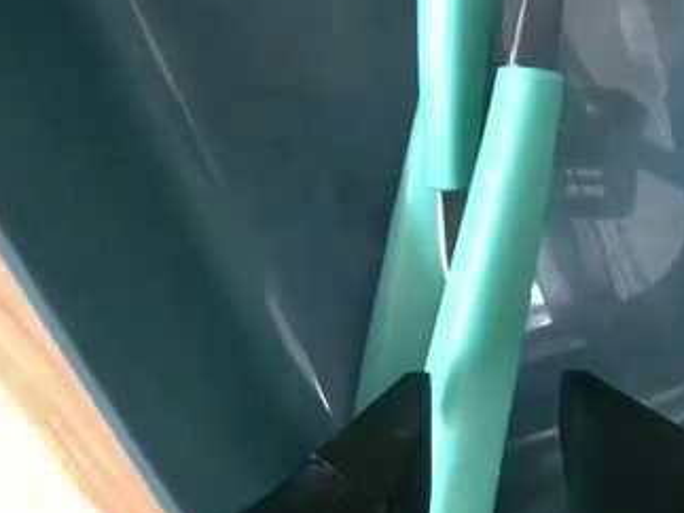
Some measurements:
Q1. I'm wondering how far pixel (98, 304) is from the teal bin at (138, 323). Round it. Spell it out.
A1. One centimetre.

Q2. Find the distance between pixel (312, 54) and pixel (441, 22). Round it. Spell it out.
A2. Four centimetres.

Q3. Estimate how far pixel (418, 166) lies from pixel (77, 312) in the physical scene. Round it. Spell it out.
A3. Six centimetres.

